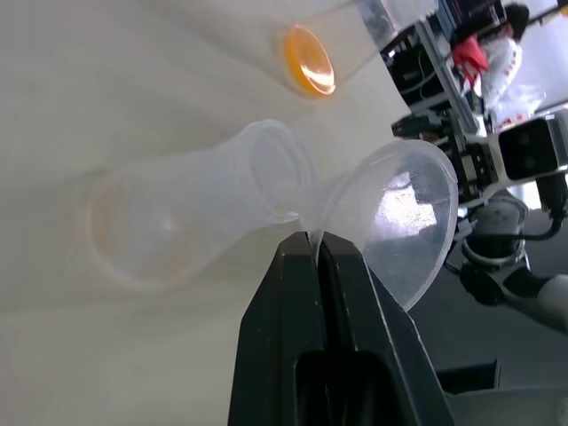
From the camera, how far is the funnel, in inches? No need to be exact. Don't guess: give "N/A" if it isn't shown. Close to 5 in.
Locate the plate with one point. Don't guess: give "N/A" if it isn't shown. N/A
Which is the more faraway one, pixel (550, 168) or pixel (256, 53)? My answer is pixel (256, 53).
